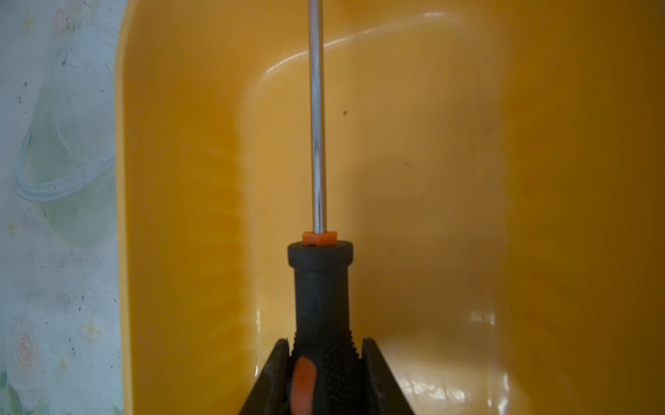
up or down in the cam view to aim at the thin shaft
Up
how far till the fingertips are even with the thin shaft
2.3 cm
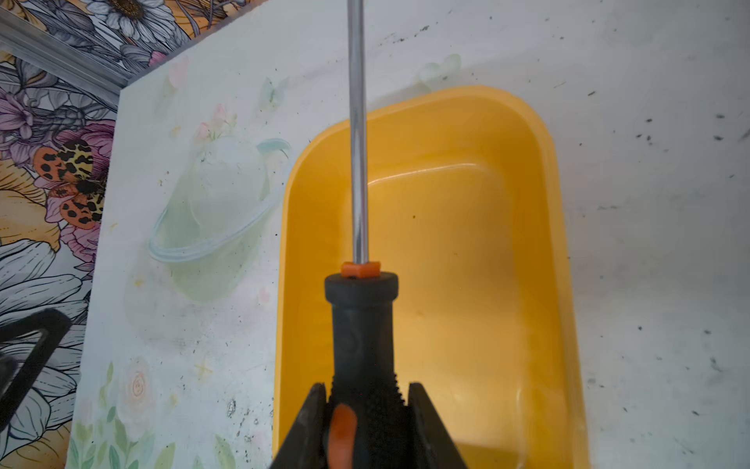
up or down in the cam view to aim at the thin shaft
Up
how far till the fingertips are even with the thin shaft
3.4 cm
